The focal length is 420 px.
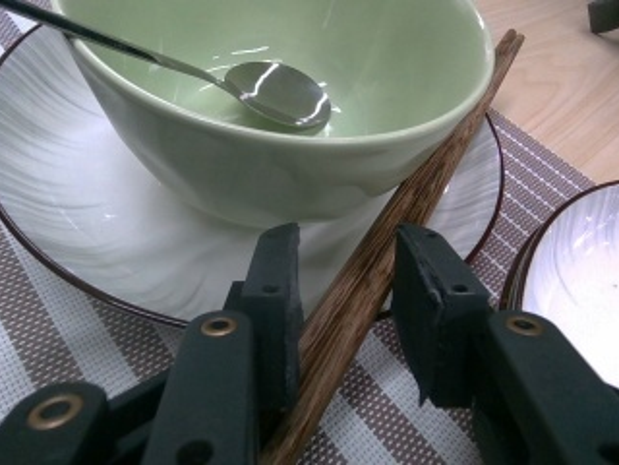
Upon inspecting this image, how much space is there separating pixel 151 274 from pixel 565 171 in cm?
20.4

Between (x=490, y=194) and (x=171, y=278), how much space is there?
0.115 metres

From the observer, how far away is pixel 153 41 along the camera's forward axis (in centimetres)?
14.6

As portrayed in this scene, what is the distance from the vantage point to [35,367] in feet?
0.393

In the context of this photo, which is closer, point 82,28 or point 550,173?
point 82,28

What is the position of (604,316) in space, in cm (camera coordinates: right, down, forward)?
(10.3, 2.9, 14.6)

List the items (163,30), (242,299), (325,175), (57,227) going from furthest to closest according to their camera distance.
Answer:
(163,30)
(57,227)
(325,175)
(242,299)

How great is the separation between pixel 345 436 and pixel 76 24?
127 mm

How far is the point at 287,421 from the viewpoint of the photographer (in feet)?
0.264

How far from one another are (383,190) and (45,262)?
0.284ft

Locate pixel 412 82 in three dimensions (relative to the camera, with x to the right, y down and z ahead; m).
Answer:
(0.039, -0.056, 0.156)

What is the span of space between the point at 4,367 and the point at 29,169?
0.061 m

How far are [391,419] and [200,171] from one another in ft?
0.305

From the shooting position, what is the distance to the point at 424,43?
0.150 m

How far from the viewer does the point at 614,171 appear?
222 mm

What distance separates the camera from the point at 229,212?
0.122 metres

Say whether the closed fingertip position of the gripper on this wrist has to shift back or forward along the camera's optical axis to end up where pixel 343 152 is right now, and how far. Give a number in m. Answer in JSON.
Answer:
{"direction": "back", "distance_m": 0.024}

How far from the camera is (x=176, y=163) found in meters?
0.103

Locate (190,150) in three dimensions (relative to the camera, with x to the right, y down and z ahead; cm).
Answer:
(-2.7, -1.9, 9.4)

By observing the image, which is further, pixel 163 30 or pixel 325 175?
pixel 163 30

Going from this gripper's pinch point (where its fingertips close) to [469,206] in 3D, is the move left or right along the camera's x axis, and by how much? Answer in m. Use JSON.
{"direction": "right", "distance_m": 0.048}

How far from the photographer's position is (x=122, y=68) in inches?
5.13

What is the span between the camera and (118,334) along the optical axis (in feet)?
0.424

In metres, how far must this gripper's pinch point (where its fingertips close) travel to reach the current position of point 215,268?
0.055

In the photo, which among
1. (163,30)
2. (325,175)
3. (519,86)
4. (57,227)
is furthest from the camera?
(519,86)

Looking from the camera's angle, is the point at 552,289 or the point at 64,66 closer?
the point at 552,289

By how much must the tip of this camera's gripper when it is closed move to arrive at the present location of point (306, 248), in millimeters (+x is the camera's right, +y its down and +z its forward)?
(-10, -1, 45)
